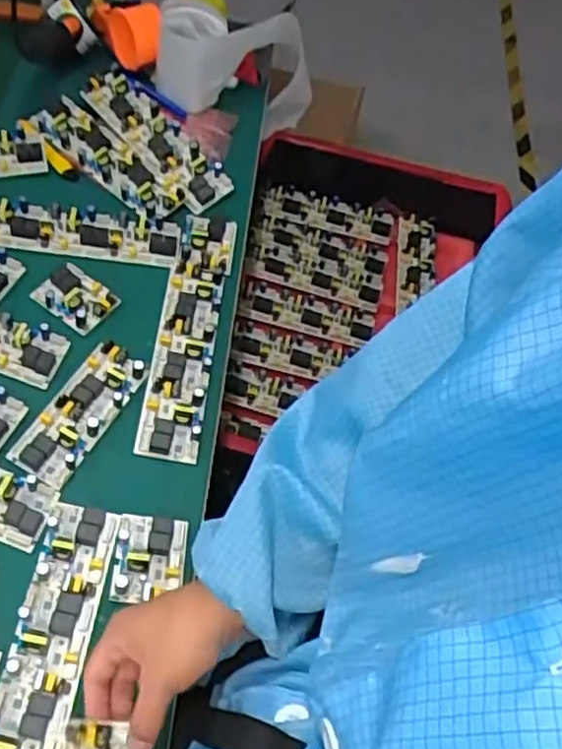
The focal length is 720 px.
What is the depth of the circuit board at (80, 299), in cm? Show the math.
Edges: (46, 277), (104, 319)
Actual size: about 7.8 cm
Size in pixels = sqrt((104 - 46)^2 + (319 - 277)^2) = 72 px
Depth = focal length * actual size / size in pixels = 720 * 7.8 / 72 = 78.0 cm
